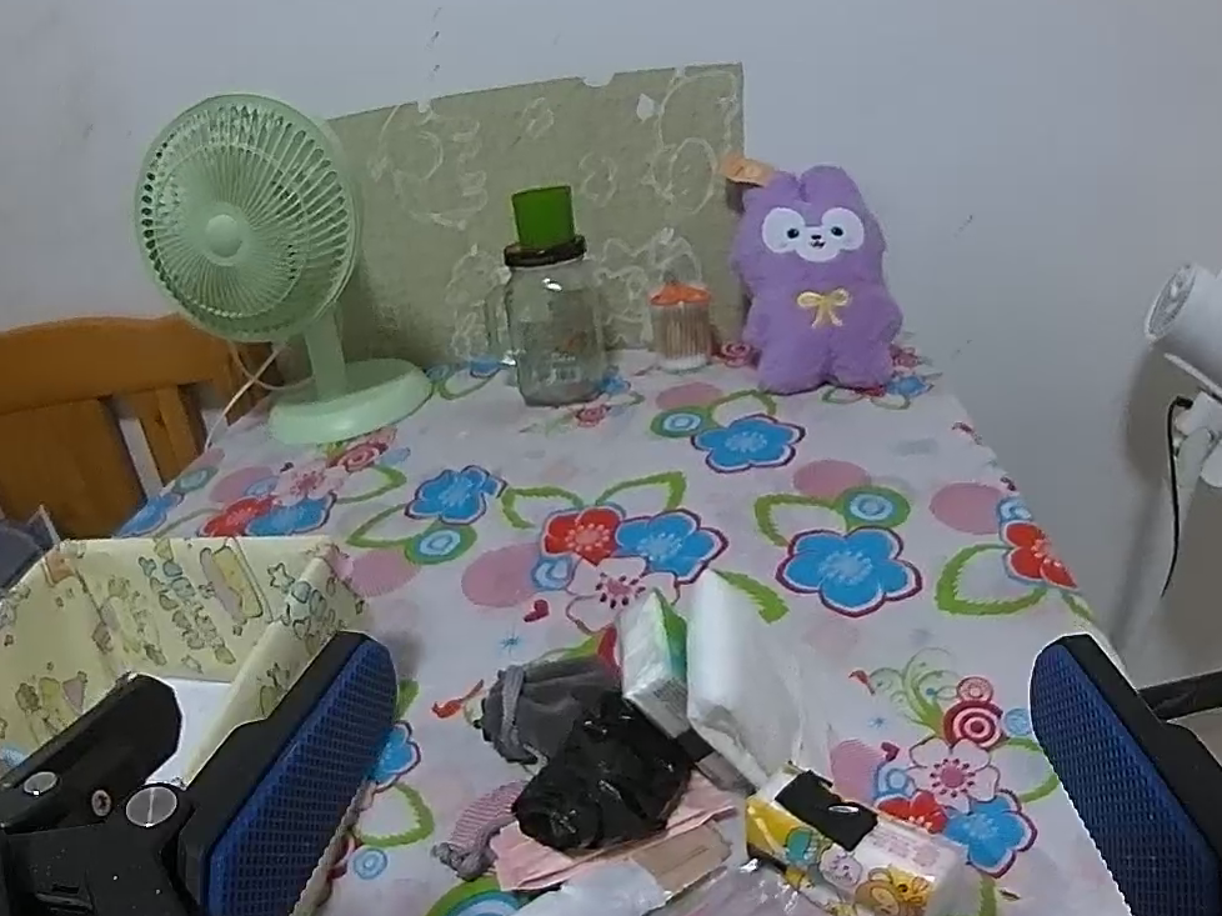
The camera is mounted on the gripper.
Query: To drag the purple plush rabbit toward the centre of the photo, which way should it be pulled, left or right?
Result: left
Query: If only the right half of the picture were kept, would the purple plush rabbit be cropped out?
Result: no
